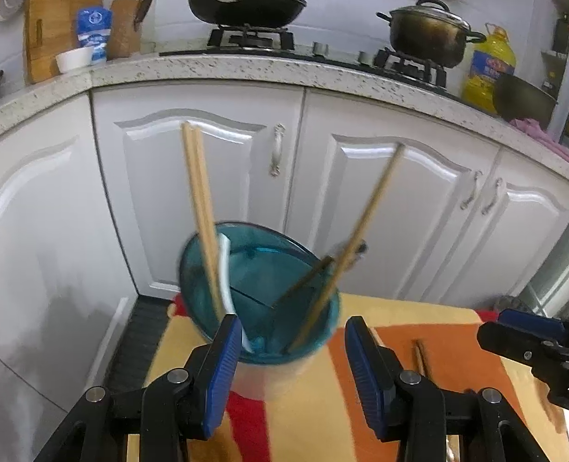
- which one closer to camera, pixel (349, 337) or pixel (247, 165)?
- Pixel (349, 337)
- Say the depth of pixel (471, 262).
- Around 69.1 centimetres
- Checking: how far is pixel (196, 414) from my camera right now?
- Around 6.4 centimetres
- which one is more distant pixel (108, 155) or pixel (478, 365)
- Pixel (108, 155)
